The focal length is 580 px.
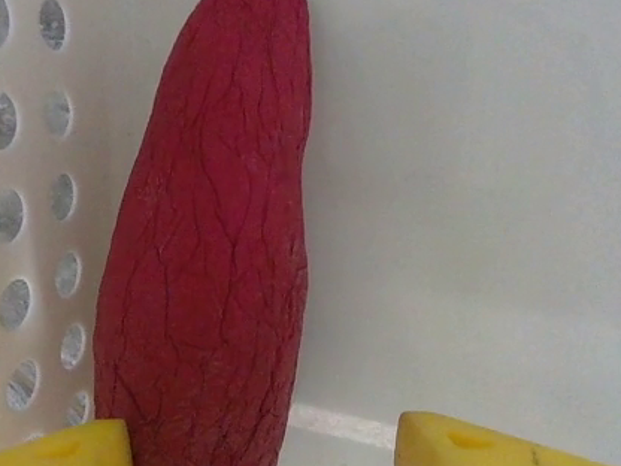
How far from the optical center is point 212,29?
0.089 metres

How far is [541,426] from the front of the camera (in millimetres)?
124

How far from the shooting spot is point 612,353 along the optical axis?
0.118m

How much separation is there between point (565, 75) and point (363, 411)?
0.077m

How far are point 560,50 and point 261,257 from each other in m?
0.065

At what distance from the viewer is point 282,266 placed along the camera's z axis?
0.089 metres

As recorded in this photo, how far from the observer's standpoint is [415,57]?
0.353ft

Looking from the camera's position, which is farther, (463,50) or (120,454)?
(463,50)

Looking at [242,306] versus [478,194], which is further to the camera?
[478,194]

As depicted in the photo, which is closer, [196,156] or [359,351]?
[196,156]

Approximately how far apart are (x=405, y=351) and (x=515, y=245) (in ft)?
0.100

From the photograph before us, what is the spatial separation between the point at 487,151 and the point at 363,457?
71 millimetres

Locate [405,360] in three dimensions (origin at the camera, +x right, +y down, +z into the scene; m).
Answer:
(0.019, 0.026, 0.123)

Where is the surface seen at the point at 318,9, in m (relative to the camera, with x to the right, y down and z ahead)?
(0.001, -0.041, 0.107)

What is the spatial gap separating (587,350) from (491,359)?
18 mm

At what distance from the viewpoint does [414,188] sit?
11.4cm

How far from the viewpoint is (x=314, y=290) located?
12.2cm

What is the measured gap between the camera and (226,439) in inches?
3.56

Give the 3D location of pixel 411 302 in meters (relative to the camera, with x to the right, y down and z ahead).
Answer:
(0.020, 0.014, 0.120)

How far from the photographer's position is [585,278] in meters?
0.115

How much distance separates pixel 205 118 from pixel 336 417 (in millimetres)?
75
